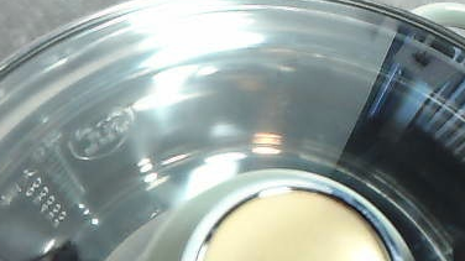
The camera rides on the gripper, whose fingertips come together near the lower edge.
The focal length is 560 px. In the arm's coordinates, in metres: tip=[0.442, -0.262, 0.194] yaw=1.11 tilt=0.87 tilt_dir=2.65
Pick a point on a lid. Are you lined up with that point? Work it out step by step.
Lid: at (173, 93)
Spot straight below the gripper: (266, 256)
Error right in the picture ~ -0.035 m
Error up in the picture ~ 0.083 m
Picture right, in the arm's axes = (cos(yaw), sin(yaw)) = (cos(1.11), sin(1.11)) = (0.445, 0.896)
Picture up, in the arm's axes = (-sin(yaw), cos(yaw)) = (-0.896, 0.445)
Move = error right * picture right + error up * picture up = -0.035 * (0.445, 0.896) + 0.083 * (-0.896, 0.445) = (-0.090, 0.006) m
New position = tip + move = (0.442, -0.262) + (-0.090, 0.006) = (0.352, -0.256) m
Distance to move = sqrt((-0.090)**2 + 0.006**2) = 0.090 m
Lined up (within 0.02 m)? 0.090 >= 0.02, so no
